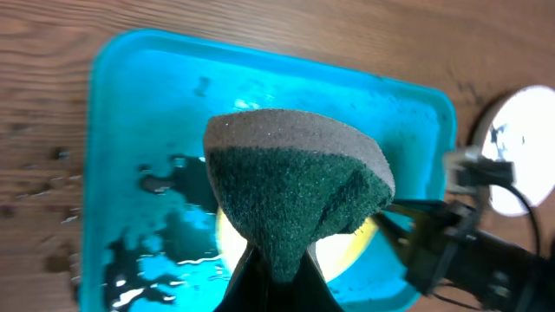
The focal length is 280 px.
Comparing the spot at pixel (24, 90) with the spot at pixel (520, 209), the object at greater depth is the spot at pixel (520, 209).
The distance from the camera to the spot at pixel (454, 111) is 381 mm.
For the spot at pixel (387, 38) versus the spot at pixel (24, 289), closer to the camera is the spot at pixel (24, 289).
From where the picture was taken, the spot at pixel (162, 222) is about 279 mm away.
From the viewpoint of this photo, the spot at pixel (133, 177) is 264 mm away.
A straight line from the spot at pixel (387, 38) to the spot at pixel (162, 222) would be 323 mm long.
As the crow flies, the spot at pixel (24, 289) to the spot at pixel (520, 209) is 645 mm.
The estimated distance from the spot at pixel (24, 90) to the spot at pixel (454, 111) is 476 mm.
